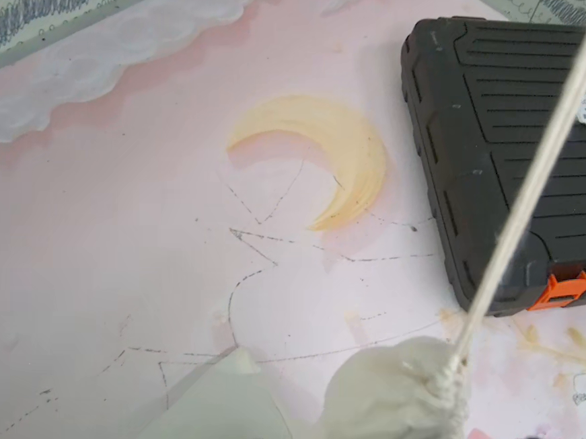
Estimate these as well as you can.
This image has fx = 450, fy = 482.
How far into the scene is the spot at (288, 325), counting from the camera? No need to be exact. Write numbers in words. Thirty-six centimetres
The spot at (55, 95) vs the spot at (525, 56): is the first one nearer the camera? No
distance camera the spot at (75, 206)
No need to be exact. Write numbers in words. Forty-one centimetres
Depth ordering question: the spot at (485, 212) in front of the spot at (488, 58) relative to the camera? Yes
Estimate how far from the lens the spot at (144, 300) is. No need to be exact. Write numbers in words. Thirty-eight centimetres
